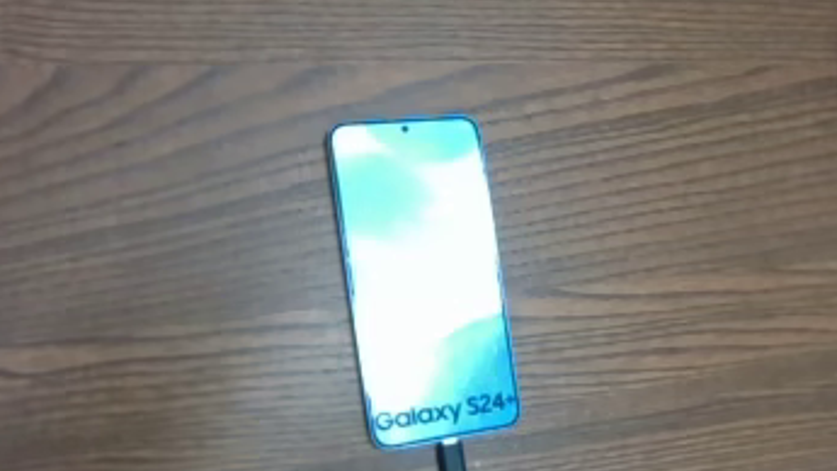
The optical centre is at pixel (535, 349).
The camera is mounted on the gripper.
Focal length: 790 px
[request] Estimate the camera-relative 3D coordinates of the phone. Units: cm. Axes: x right, y down, z forward.
[reply] (-5.9, -8.8, 38.5)
